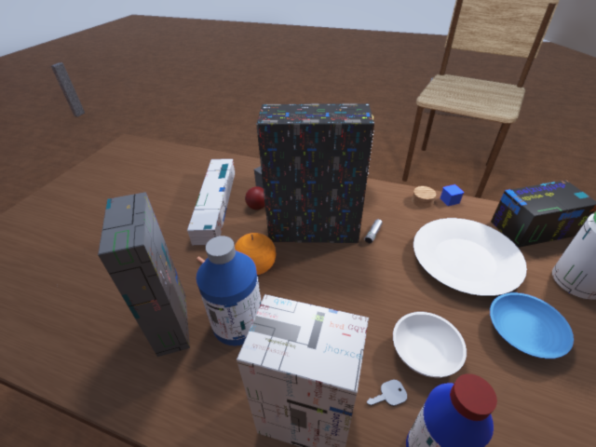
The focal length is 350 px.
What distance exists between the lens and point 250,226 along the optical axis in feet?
2.03

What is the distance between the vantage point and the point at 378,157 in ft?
7.05

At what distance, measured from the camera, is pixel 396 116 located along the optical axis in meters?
2.57

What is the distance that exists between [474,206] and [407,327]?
1.040 feet

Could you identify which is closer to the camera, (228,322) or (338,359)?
(338,359)

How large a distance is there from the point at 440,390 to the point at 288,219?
325 millimetres

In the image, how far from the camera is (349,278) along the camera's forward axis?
52.7 centimetres

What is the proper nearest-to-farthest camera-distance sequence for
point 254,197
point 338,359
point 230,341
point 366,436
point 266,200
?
point 338,359
point 366,436
point 230,341
point 266,200
point 254,197

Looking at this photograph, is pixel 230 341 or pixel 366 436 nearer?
pixel 366 436

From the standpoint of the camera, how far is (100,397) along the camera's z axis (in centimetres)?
40.5

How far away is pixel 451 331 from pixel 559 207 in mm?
279

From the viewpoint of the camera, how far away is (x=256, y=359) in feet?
0.87

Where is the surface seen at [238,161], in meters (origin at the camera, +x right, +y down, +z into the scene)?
(-0.132, -0.138, 0.782)

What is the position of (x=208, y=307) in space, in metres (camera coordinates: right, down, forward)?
(-0.104, 0.098, 0.407)

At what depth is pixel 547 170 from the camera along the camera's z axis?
6.580 feet

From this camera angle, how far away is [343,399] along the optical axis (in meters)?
0.26

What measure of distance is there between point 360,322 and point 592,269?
0.37 m

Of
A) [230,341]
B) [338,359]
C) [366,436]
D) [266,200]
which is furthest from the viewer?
[266,200]

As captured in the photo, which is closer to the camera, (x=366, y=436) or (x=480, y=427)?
(x=480, y=427)

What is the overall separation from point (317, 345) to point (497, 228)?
471 mm

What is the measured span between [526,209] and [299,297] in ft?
1.22

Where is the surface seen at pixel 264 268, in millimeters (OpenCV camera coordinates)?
(-48, 66, 511)

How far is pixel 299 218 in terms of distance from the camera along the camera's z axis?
551 millimetres
